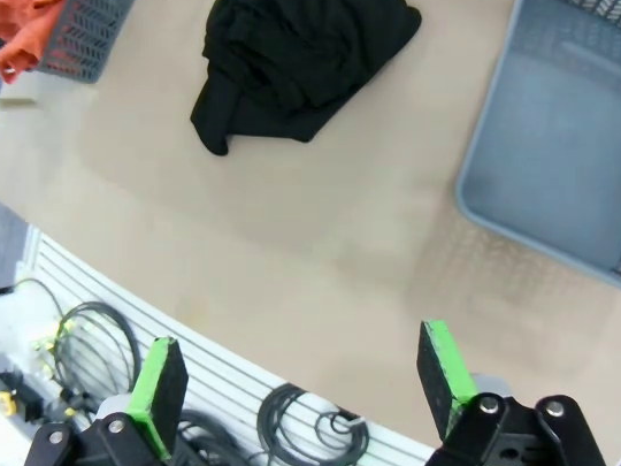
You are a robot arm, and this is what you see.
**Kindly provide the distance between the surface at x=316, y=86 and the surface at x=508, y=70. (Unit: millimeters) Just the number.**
211

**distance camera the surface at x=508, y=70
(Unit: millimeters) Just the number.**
399

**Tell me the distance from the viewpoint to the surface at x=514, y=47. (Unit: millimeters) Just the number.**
395

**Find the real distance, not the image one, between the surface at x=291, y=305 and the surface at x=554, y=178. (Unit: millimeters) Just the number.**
327

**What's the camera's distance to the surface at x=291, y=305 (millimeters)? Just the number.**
482

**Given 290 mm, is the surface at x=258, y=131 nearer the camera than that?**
no

